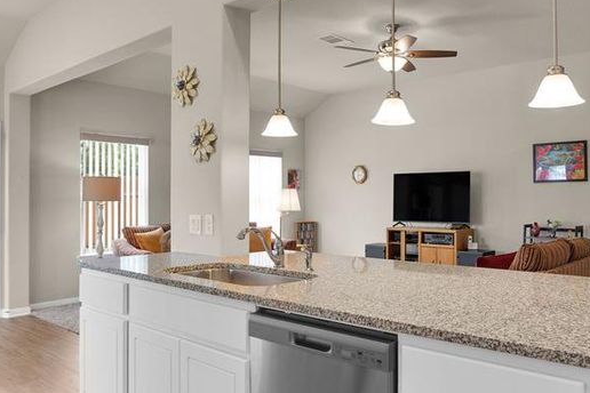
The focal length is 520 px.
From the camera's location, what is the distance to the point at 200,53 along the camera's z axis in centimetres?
322

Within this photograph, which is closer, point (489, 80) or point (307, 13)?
point (307, 13)

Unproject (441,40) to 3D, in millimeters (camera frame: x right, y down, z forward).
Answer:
(1491, -1568, 5186)

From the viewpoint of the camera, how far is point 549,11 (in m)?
4.24

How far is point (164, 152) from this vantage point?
6971mm

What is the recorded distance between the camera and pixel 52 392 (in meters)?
3.40

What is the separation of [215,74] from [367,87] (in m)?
4.81

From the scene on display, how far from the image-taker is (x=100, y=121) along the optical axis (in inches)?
254

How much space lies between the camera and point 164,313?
2207mm

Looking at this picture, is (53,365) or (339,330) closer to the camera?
(339,330)

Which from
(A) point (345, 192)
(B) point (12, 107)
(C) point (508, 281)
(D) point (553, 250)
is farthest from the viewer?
(A) point (345, 192)

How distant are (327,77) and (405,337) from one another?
235 inches

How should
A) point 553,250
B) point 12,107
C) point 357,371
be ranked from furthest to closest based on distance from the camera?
1. point 12,107
2. point 553,250
3. point 357,371

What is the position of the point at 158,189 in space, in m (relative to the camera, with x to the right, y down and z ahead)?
(-1.70, -0.08, 6.92)

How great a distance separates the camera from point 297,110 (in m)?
8.26

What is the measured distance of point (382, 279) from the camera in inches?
80.0

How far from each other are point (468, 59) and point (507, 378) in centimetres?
538

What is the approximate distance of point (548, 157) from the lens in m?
5.63

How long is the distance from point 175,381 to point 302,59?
184 inches

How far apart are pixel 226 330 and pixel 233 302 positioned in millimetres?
111

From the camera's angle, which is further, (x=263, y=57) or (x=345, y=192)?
(x=345, y=192)

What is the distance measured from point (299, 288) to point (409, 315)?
0.59m

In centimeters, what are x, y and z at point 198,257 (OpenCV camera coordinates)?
(-51, 34, 292)
